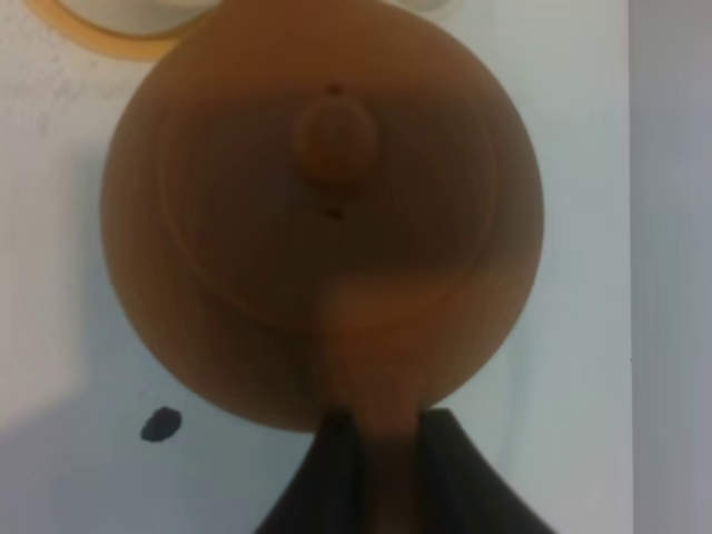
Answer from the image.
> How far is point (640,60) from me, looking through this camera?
38.0 centimetres
